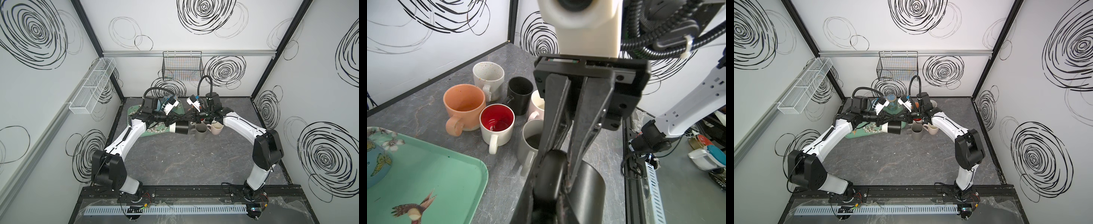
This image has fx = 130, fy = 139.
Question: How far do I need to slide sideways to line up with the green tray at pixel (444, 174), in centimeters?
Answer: 22.4 cm left

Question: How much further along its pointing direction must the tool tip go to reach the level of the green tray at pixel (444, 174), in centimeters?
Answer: 13.7 cm

